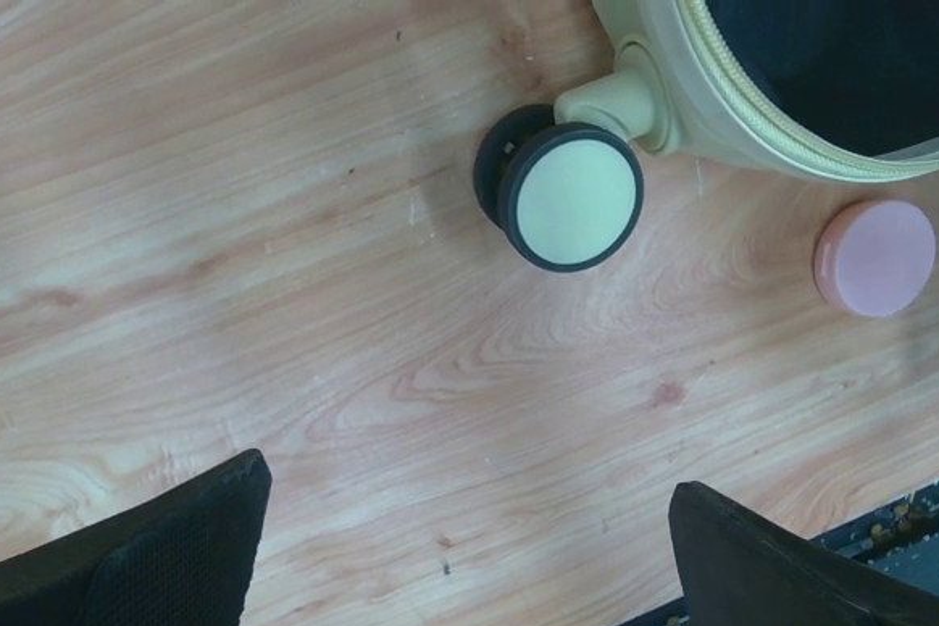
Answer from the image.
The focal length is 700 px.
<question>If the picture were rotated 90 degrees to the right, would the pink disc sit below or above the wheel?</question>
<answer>below</answer>
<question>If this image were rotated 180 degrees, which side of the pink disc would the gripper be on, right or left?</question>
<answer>right</answer>
